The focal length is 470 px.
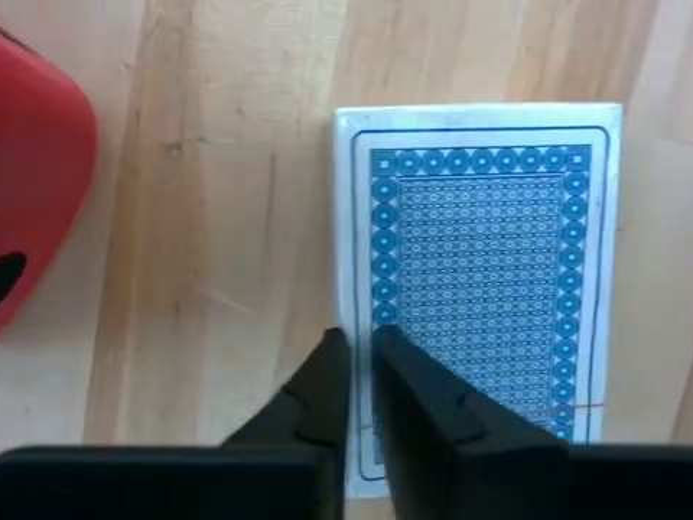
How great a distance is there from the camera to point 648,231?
0.13 metres

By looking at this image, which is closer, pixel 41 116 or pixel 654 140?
pixel 41 116

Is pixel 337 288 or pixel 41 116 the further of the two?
pixel 337 288

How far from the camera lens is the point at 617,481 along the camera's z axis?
37 millimetres

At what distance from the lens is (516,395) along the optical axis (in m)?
0.12

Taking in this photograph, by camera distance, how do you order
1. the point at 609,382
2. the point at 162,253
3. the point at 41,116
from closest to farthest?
the point at 41,116 < the point at 162,253 < the point at 609,382

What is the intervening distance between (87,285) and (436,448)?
89 mm

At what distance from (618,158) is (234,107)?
0.303 ft

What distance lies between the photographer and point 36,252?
0.295ft

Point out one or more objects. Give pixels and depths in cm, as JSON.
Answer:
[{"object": "blue-backed card pack", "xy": [484, 275], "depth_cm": 11.3}]

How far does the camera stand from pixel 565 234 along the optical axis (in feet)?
0.38

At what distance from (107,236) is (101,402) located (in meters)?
0.04

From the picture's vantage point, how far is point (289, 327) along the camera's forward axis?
0.12m

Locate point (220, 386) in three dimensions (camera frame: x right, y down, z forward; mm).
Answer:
(-33, 32, 118)

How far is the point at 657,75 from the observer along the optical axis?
12.1cm

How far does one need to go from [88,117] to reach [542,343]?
0.12 meters

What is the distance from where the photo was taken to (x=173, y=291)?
111 millimetres

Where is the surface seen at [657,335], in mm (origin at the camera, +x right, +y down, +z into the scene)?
(87, 21, 135)
